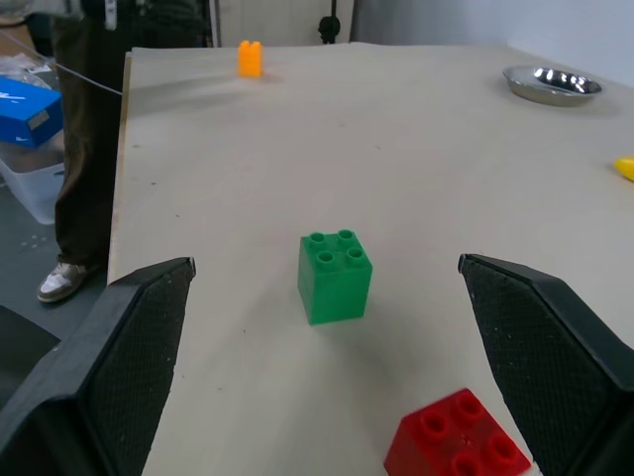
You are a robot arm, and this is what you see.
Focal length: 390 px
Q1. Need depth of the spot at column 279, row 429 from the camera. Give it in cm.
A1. 16.7 cm.

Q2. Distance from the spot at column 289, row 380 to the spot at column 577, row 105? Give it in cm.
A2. 59.8 cm

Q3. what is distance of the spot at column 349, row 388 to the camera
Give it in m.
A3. Roughly 0.185 m.

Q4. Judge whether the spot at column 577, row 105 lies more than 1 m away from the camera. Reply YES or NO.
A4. NO

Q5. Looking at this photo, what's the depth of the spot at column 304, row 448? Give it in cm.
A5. The camera is 16.1 cm from the spot at column 304, row 448.

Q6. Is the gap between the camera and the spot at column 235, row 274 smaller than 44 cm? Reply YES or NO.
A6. YES

